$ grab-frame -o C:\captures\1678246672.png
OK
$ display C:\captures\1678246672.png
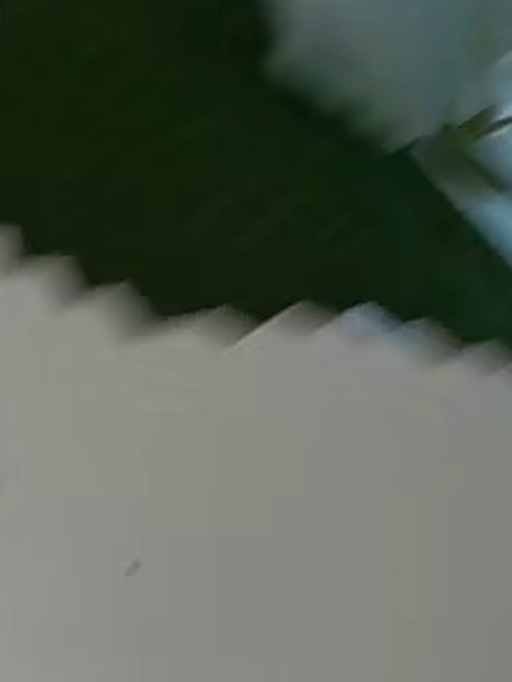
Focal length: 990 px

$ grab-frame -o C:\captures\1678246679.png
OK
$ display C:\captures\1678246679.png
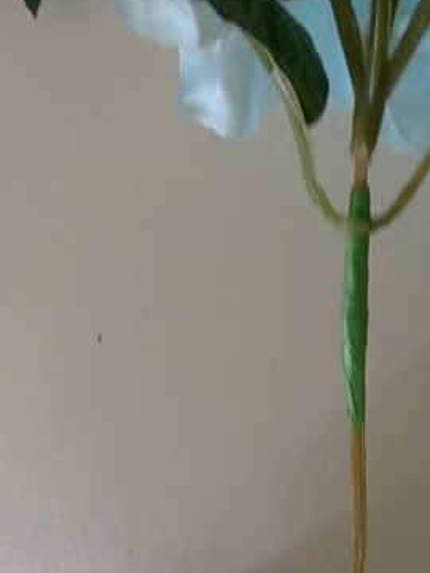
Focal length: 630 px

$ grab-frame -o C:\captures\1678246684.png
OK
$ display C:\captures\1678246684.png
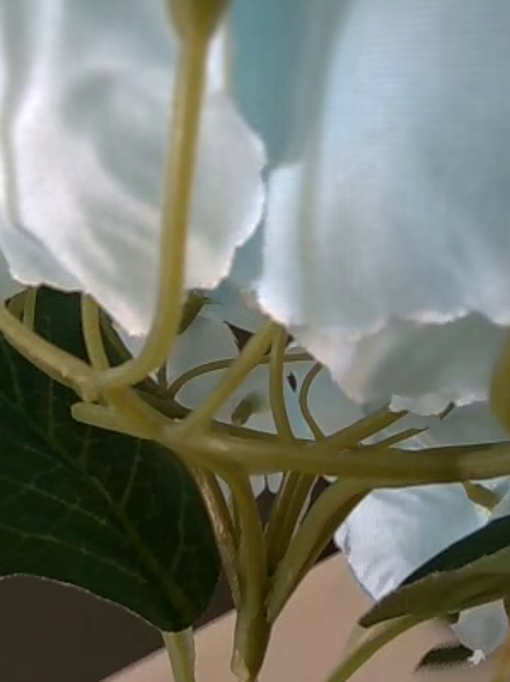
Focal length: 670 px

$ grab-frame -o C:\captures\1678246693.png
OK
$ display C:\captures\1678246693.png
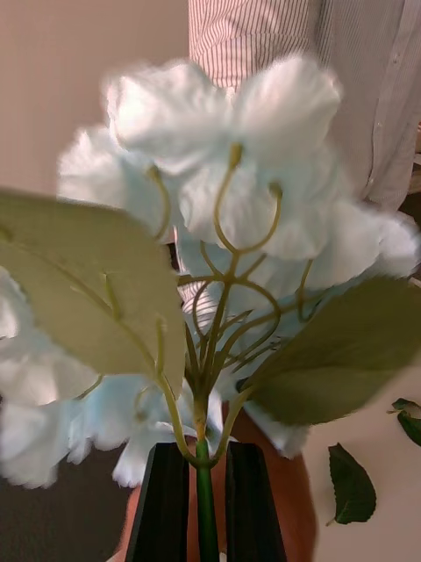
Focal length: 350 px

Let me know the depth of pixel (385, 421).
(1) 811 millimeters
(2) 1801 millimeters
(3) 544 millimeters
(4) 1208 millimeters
(3)
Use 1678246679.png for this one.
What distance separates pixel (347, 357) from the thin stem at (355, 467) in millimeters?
32 millimeters
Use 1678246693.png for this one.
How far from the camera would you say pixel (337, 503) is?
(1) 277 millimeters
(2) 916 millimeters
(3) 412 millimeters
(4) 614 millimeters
(3)
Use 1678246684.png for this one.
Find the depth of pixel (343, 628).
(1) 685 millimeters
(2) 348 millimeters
(2)
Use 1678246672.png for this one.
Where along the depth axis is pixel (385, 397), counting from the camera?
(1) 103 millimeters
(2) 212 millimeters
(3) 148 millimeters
(2)
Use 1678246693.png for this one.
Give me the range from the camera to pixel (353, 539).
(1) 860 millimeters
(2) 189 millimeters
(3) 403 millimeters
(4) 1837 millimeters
(3)
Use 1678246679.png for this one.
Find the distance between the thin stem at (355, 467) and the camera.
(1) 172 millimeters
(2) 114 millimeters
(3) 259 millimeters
(1)
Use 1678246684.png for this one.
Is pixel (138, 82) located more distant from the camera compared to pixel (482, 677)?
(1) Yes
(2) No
(2)
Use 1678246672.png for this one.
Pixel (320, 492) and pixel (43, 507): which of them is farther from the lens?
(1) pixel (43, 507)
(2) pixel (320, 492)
(1)
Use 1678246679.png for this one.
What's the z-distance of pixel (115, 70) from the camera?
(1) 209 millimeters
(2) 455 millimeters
(1)
